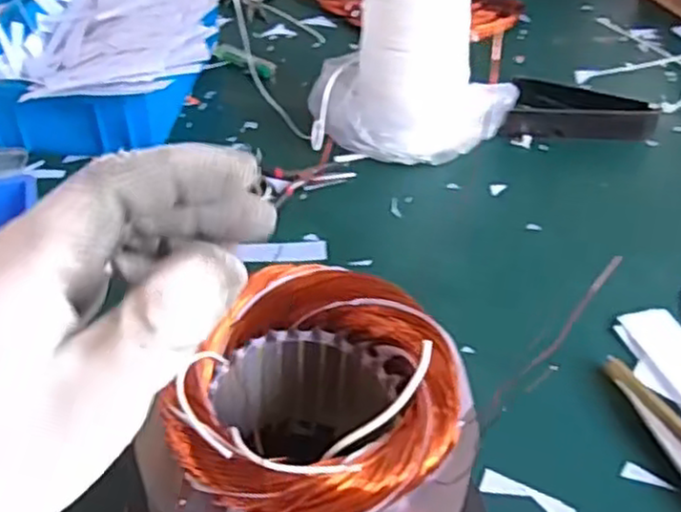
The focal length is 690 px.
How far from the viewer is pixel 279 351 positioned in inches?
14.11

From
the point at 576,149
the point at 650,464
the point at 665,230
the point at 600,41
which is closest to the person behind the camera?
the point at 650,464

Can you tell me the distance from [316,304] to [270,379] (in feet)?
0.193

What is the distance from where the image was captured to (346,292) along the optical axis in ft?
1.113

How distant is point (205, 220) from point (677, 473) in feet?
1.123

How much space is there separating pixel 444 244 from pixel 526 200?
88mm

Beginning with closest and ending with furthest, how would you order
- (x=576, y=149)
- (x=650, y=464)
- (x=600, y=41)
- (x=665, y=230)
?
1. (x=650, y=464)
2. (x=665, y=230)
3. (x=576, y=149)
4. (x=600, y=41)

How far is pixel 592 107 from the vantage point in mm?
708

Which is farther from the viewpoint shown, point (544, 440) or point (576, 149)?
point (576, 149)

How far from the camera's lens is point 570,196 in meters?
0.631

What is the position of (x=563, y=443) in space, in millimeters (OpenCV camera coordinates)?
(128, 110, 453)

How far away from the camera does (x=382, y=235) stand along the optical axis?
0.595 m

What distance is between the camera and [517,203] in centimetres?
62.2

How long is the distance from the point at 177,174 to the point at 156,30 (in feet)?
1.635

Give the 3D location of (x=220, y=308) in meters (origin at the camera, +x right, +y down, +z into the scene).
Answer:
(-0.033, 0.014, 0.188)

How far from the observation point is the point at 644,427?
0.462 meters

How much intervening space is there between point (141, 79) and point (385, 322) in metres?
0.337

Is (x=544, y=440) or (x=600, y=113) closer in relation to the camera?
(x=544, y=440)

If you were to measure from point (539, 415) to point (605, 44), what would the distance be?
1.746 ft

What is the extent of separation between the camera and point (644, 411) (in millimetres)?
469

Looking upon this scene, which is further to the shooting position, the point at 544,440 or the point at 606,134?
the point at 606,134

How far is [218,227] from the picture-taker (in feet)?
0.736

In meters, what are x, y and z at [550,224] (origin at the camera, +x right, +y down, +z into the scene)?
(0.166, -0.027, 0.605)
